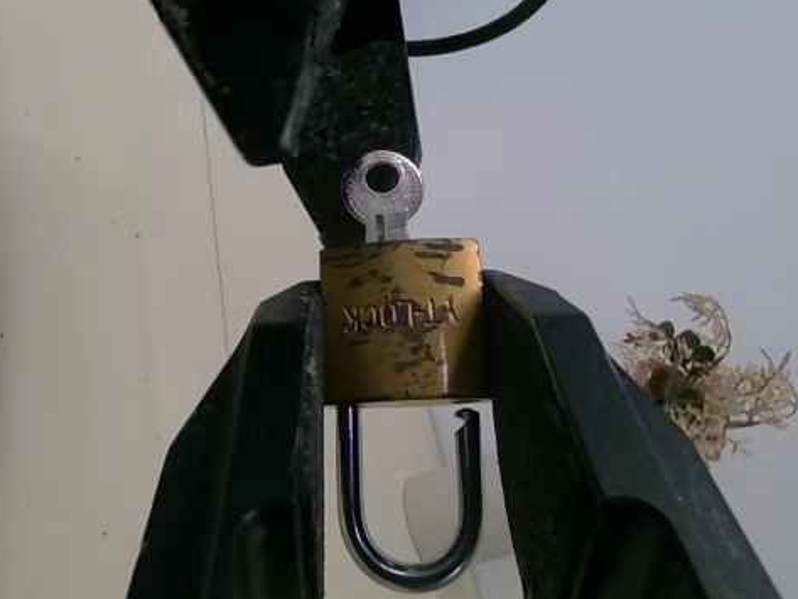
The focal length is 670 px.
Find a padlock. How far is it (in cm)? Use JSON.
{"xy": [402, 301], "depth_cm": 9.2}
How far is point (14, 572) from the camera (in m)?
0.166
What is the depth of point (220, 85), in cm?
6.8
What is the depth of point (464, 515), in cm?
10.3
